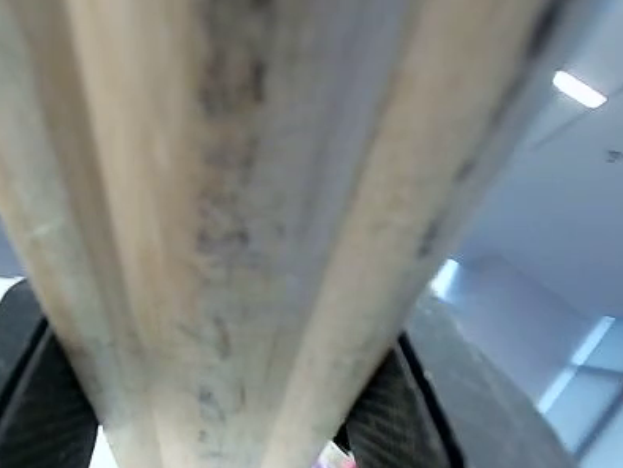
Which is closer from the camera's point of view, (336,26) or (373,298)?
(336,26)

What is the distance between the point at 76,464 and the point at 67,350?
0.021 m

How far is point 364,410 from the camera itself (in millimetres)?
75

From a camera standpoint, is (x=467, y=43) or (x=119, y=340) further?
(x=119, y=340)

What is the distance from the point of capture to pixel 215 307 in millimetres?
51

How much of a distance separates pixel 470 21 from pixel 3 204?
0.143ft

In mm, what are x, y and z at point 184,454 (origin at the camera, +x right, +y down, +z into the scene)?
(-21, 37, 77)

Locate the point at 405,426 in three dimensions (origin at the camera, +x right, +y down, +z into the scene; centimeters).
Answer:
(1.2, 2.4, 6.3)

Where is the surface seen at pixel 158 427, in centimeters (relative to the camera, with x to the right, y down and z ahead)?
(-2.4, 3.0, 7.1)

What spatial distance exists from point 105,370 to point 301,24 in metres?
0.052

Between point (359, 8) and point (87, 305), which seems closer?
point (359, 8)

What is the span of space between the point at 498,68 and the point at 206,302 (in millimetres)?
34

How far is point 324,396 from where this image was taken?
0.068 m

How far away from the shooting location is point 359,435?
0.077 metres

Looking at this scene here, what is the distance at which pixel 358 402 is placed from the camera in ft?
0.253

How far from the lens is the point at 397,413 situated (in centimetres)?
6.5

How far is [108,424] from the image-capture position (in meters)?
0.074

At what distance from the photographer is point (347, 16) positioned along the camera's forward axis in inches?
1.26

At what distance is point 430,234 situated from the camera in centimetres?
4.8

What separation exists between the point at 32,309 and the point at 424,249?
0.175 ft
